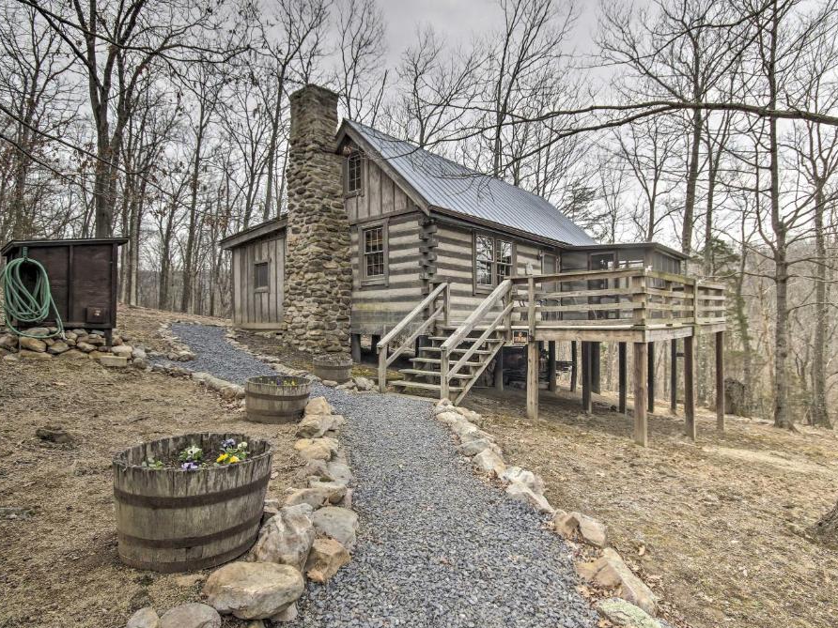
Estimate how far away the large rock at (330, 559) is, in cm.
303.5
